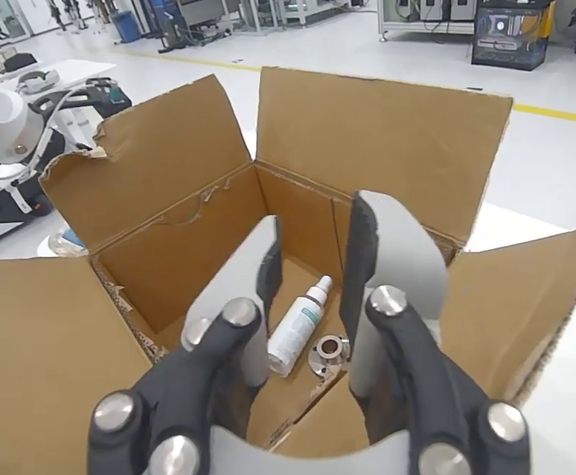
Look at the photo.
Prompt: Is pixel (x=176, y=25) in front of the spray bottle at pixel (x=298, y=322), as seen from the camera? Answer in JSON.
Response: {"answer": false}

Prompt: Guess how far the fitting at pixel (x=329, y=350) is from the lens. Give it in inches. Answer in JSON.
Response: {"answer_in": 16.3}

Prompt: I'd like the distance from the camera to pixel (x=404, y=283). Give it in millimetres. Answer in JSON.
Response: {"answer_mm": 94}

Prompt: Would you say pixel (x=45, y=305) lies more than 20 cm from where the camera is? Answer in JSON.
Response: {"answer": true}

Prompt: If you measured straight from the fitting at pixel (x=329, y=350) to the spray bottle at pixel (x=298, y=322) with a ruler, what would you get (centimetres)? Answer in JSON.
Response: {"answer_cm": 4.7}

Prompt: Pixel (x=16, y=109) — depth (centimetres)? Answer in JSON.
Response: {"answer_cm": 39.1}

